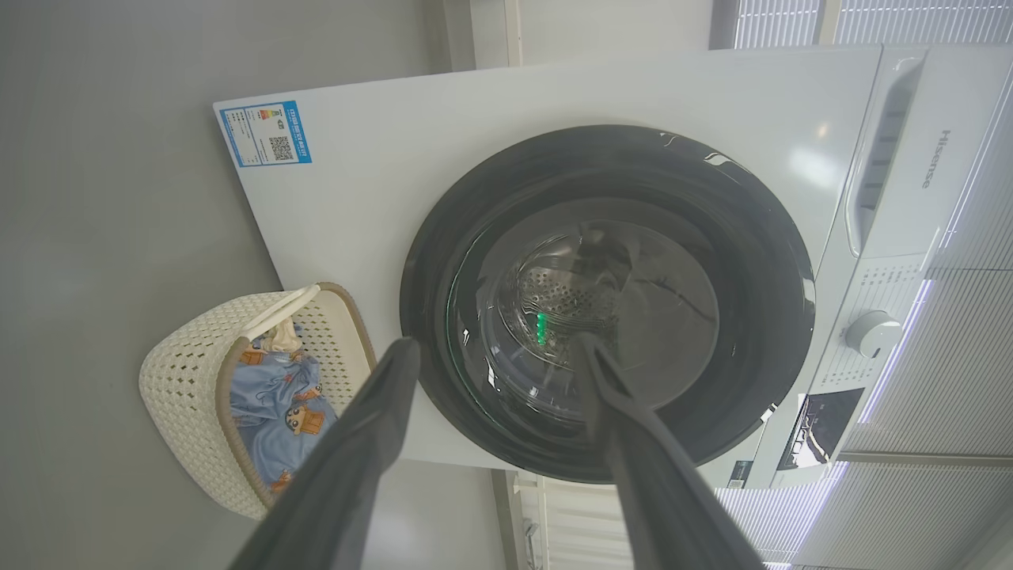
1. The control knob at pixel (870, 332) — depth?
440 millimetres
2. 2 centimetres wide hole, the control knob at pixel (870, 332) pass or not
no
